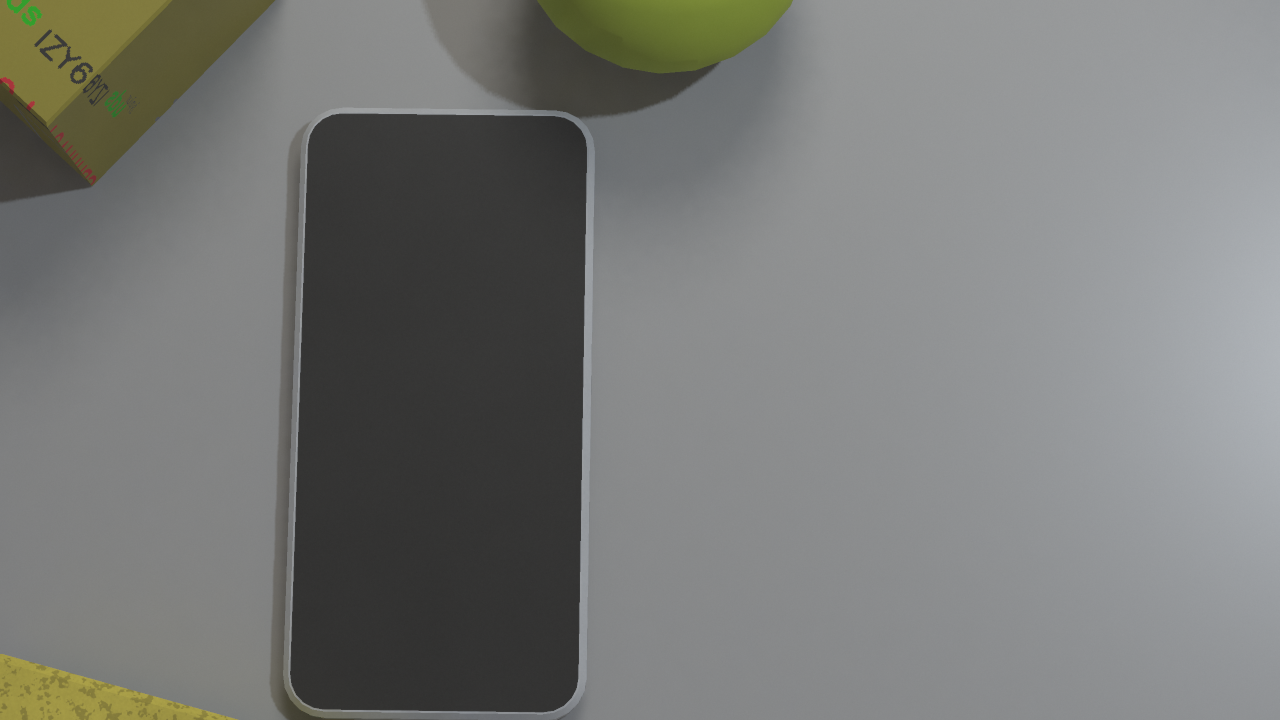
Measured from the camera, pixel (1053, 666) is 30.0 inches away.
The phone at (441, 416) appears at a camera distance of 30.2 inches.
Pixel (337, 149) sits 30.6 inches from the camera.
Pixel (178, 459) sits 30.4 inches from the camera.
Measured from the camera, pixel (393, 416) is 30.2 inches away.
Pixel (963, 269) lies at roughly 30.8 inches from the camera.
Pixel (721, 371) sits 30.6 inches from the camera.
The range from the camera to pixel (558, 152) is 30.6 inches.
